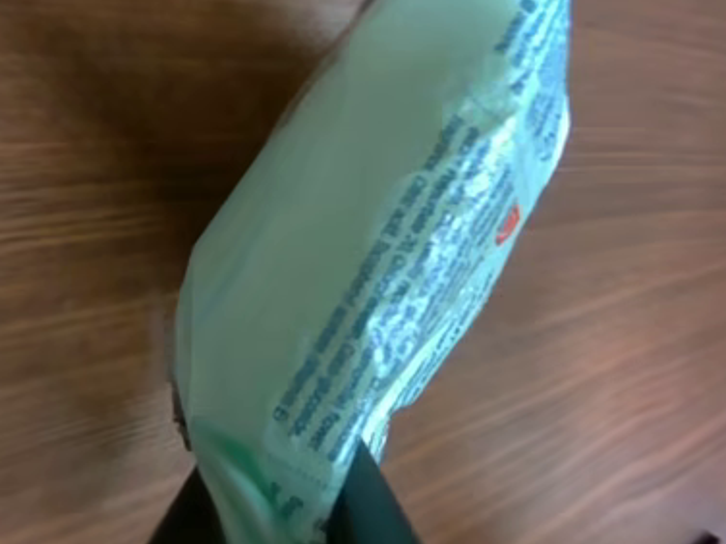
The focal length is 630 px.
The distance between the lens and the point at (636, 350) is 292 millimeters.
The distance between the lens and the point at (555, 321) is 236 millimeters.
The distance between the lens and the point at (80, 222) is 110 millimeters.
The distance between the lens and the point at (47, 240) is 107 millimeters.
The distance between the lens and the point at (618, 74) is 213 millimeters.
The distance between the lens and the point at (477, 535) is 251 millimeters.
The distance separating the point at (477, 535) and the point at (555, 321) is roughly 88 millimeters.
From where the picture was taken, the point at (649, 303) is about 285 millimeters away.
